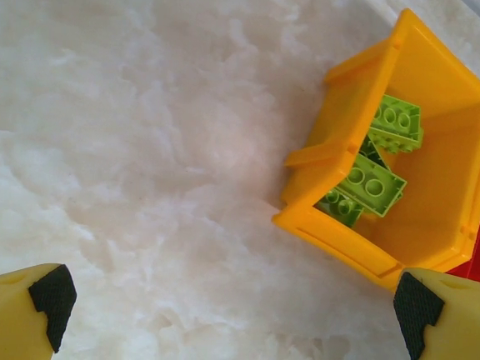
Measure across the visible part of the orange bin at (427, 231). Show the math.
Real size ≈ 18.4 cm
Edges: (350, 266), (452, 53)
Size in pixels = sqrt((452 - 350)^2 + (266 - 53)^2) = 236 px
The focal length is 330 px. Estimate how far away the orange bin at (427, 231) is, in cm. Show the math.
Depth = focal length * real size / size in pixels = 330 * 18.4 / 236 = 25.7 cm
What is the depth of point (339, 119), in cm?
25.0
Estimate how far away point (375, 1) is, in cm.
34.1
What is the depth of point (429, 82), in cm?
27.7
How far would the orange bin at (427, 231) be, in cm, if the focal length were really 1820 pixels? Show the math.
Depth = focal length * real size / size in pixels = 1820 * 18.4 / 236 = 141.9 cm
